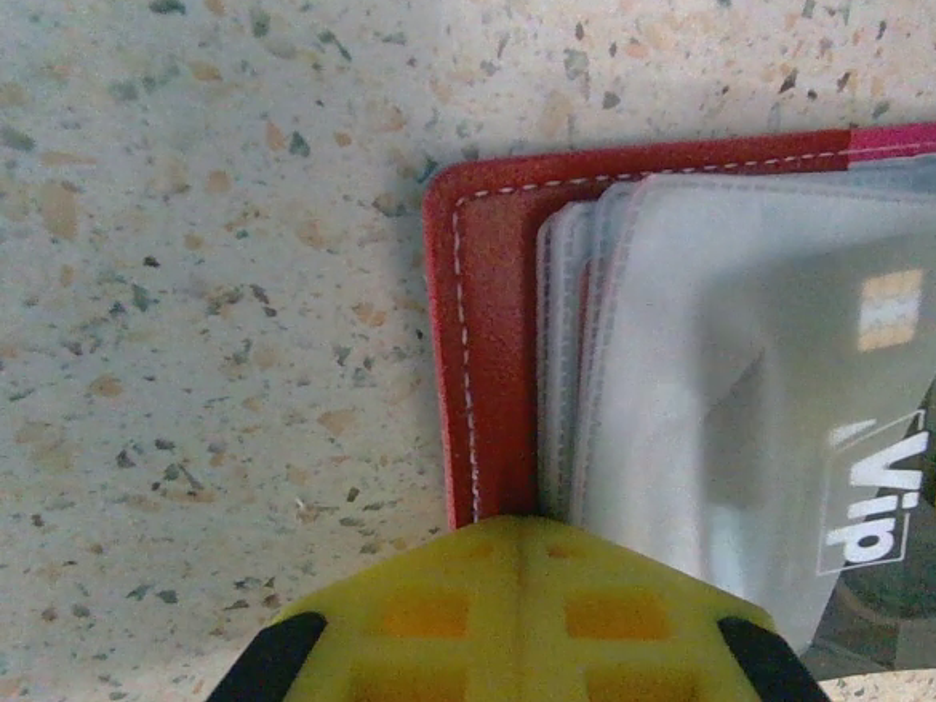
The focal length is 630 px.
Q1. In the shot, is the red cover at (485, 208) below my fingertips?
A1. no

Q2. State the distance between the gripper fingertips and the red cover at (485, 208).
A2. 52 millimeters

